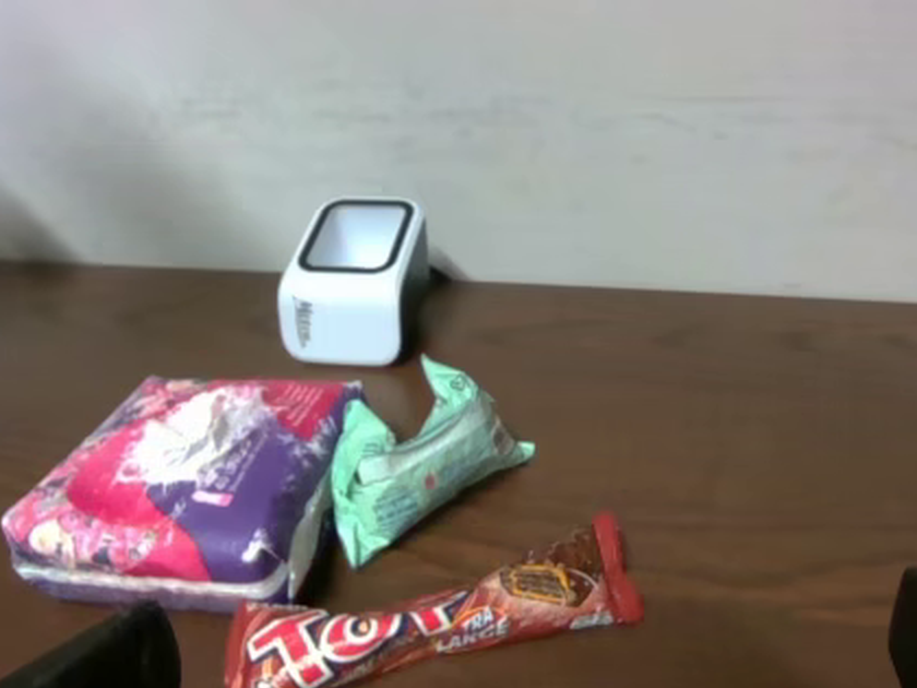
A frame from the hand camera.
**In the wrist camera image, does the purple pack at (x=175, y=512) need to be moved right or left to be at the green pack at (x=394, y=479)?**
right

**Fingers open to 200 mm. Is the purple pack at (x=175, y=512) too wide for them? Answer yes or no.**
no

